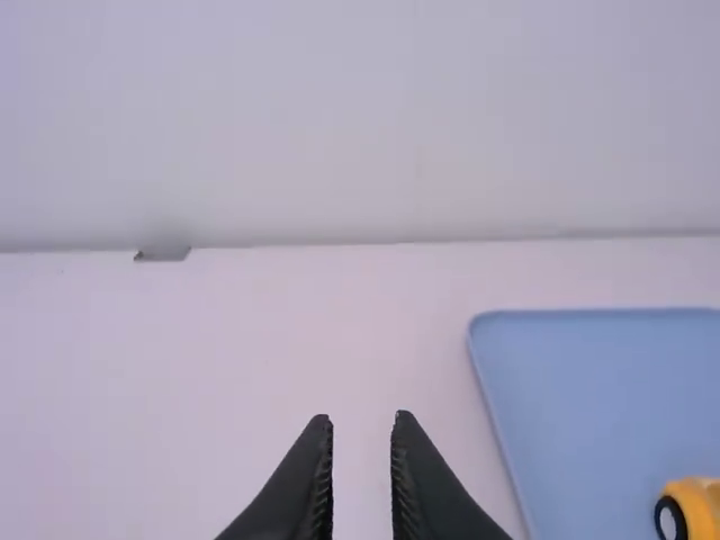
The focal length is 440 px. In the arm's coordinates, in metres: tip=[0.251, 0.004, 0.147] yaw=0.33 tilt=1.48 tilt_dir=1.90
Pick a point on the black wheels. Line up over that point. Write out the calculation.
Black wheels: pixel (668, 520)
Spot straight below the gripper: below the picture
Offset right in the picture: about 0.176 m
Offset up in the picture: about 0.084 m
Picture right, in the arm's axes = (cos(yaw), sin(yaw)) = (cos(0.33), sin(0.33)) = (0.946, 0.324)
Picture up, in the arm's axes = (-sin(yaw), cos(yaw)) = (-0.324, 0.946)
Move = offset right * picture right + offset up * picture up = 0.176 * (0.946, 0.324) + 0.084 * (-0.324, 0.946) = (0.139, 0.136) m
New position = tip + move = (0.251, 0.004) + (0.139, 0.136) = (0.390, 0.140) m
Length of the move = sqrt(0.139^2 + 0.136^2) = 0.194 m
Lined up before moving (within 0.02 m)? 0.194 >= 0.02, so no
